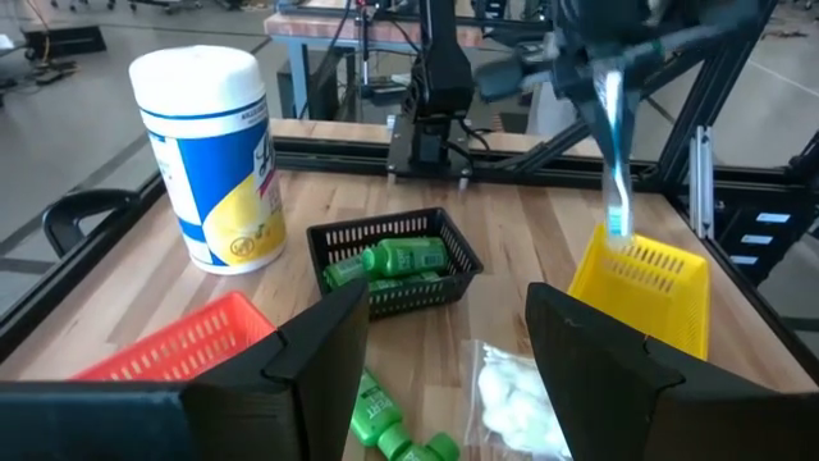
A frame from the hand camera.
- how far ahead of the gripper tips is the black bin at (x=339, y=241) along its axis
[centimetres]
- Around 32.2 cm
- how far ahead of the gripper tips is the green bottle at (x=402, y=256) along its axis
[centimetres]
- Around 28.8 cm
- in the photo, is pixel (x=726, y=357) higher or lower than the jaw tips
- Lower
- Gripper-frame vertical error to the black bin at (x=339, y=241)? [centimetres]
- 10.5 cm down
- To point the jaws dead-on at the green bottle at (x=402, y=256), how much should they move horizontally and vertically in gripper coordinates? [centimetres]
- 2.1 cm left; 10.9 cm down
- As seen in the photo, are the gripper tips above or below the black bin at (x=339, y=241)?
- Below
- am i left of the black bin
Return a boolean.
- False
